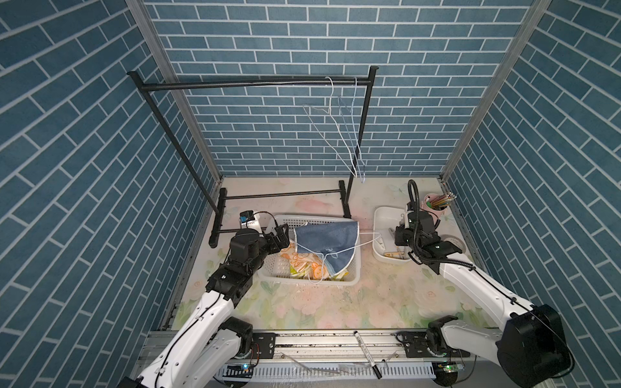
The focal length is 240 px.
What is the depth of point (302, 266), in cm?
88.4
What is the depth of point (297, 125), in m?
1.047
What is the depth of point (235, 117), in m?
1.014
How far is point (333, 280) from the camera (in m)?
0.872
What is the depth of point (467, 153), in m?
1.104
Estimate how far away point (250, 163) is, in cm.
120.3
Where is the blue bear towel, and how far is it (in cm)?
(336, 242), 89.4 cm
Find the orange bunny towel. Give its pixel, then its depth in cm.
(314, 265), 82.5 cm
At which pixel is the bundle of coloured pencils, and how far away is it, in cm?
(444, 200), 93.3 cm
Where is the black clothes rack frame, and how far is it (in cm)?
(219, 200), 111.7 cm
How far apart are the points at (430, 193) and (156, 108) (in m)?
1.023
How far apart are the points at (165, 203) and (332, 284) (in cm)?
67.2
